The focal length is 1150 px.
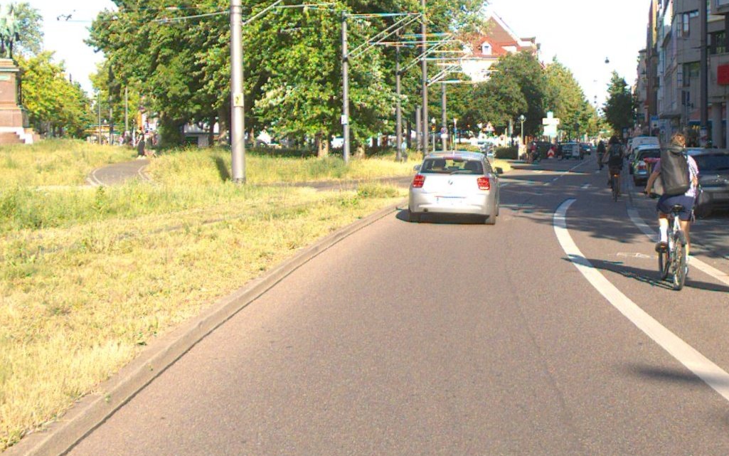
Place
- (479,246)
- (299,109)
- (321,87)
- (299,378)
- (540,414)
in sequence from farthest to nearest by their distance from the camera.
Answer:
(299,109)
(321,87)
(479,246)
(299,378)
(540,414)

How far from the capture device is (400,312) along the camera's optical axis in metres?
10.9

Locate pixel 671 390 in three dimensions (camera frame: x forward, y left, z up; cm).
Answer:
(747, -200, -101)

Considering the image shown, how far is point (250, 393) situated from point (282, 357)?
1206 mm

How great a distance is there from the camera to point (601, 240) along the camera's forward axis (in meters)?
19.6

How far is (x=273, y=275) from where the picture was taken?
12952 mm

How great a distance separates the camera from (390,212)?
2570 cm

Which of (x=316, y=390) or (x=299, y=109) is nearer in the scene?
(x=316, y=390)

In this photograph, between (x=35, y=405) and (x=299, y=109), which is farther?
(x=299, y=109)

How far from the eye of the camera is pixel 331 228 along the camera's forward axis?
2015cm

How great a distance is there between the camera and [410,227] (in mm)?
22023

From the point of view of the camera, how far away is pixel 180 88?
214 ft

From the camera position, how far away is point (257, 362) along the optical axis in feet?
26.9

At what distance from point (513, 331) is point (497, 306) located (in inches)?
61.8

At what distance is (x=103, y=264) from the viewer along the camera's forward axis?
1370 cm

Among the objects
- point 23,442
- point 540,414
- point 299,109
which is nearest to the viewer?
point 23,442

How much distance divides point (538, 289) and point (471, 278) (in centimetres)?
125

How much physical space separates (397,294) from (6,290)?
3.94m

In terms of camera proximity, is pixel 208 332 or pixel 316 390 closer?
pixel 316 390

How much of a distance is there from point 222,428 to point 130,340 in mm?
2268

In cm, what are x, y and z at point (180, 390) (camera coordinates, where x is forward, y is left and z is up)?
(741, 116, -97)

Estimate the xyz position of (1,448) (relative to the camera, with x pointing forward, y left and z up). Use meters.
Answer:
(5.60, 1.71, -0.99)

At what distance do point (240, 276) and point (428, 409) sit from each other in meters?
6.58
